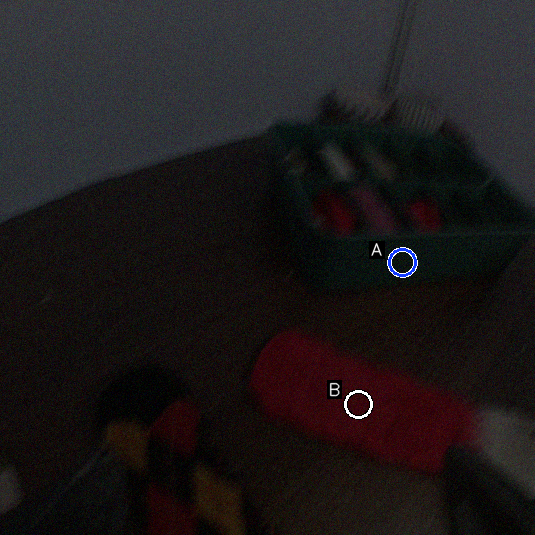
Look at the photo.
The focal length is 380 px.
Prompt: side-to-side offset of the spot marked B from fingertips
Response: Right 6.0cm

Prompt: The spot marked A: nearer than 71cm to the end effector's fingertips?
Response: Yep

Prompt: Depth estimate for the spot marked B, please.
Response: 28.2cm

